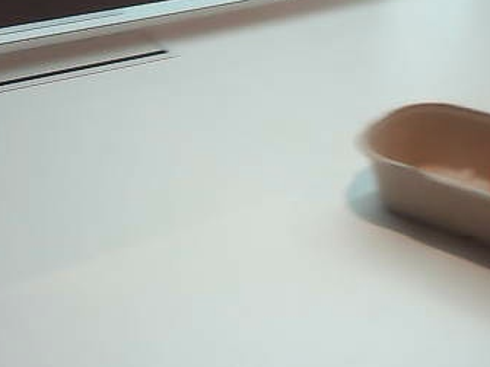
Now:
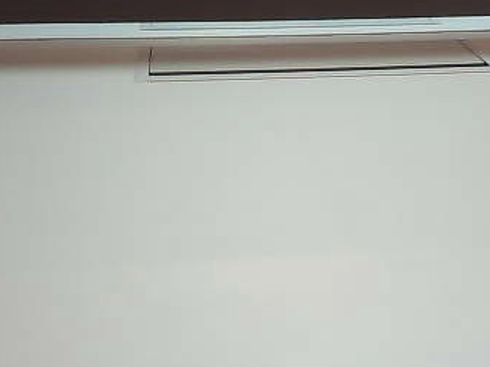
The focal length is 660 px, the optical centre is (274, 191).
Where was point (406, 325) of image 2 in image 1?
[73, 340]
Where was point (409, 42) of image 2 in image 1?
[91, 39]
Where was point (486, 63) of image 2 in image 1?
[164, 50]
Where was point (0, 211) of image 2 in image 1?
out of view
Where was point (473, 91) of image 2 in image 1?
[151, 80]
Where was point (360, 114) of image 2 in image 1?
[38, 127]
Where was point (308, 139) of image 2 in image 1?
out of view
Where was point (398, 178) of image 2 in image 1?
[74, 188]
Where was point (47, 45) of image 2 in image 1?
out of view
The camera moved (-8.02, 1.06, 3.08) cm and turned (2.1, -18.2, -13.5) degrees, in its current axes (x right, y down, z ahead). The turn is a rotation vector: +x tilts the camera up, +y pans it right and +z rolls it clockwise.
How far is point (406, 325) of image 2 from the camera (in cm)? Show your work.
Match in image 1: (73, 340)
Lens distortion: small
Without the rotation = (73, 340) rotated by (-2.1, 18.2, 13.5) degrees = (256, 332)
Shift in x = 256 - 406 = -150 px
Pixels from centre = 256 - 274 = -18 px
Depth = (focal length * move right - pixels from centre * move ahead) / shift = (660 * (-8.02) - (-18) * 3.08) / (-150) = (-5293.2 - (-55.44)) / (-150) = -5237.76 / (-150) = 34.9 cm
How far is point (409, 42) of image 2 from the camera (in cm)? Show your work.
Match in image 1: (91, 39)
Lens distortion: small
Without the rotation = (91, 39) rotated by (-2.1, 18.2, 13.5) degrees = (340, 55)
Shift in x = 340 - 409 = -69 px
Pixels from centre = 340 - 274 = 66 px
Depth = (focal length * move right - pixels from centre * move ahead) / shift = (660 * (-8.02) - 66 * 3.08) / (-69) = (-5293.2 - 203.28) / (-69) = -5496.48 / (-69) = 79.7 cm
